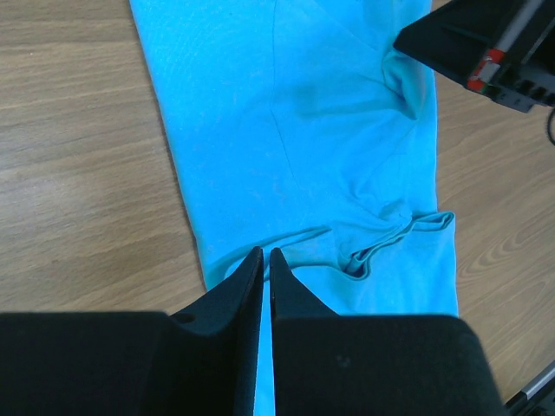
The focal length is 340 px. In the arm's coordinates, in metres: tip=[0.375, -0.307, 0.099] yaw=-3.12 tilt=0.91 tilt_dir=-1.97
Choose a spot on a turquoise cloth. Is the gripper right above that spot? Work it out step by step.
Turquoise cloth: pixel (299, 120)
Going straight down, the gripper lands at: (217, 235)
Error right in the image: about 0.059 m
Error up in the image: about 0.075 m
Image right, in the arm's axes = (cos(yaw), sin(yaw)) = (cos(-3.12), sin(-3.12)) = (-1.000, -0.022)
Image up, in the arm's axes = (-sin(yaw), cos(yaw)) = (0.022, -1.000)
Move = error right * image right + error up * image up = 0.059 * (-1.000, -0.022) + 0.075 * (0.022, -1.000) = (-0.057, -0.076) m
New position = tip + move = (0.375, -0.307) + (-0.057, -0.076) = (0.318, -0.383) m
Distance to move = sqrt((-0.057)^2 + (-0.076)^2) = 0.095 m
Lined up (within 0.02 m)? 0.095 >= 0.02, so no
